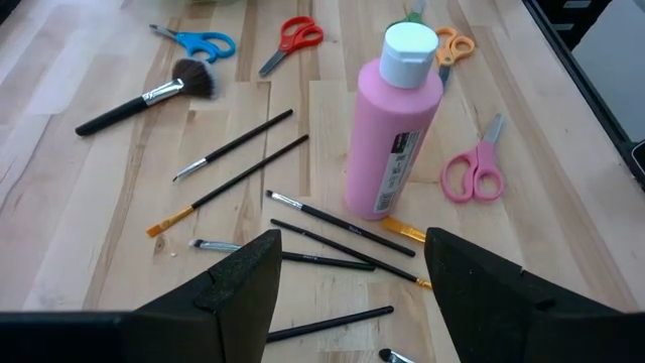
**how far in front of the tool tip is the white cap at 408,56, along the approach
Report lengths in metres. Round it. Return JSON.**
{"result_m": 0.08}

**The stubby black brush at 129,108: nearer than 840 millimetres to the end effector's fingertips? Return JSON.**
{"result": true}

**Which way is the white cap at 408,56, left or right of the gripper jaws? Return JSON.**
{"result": "right"}

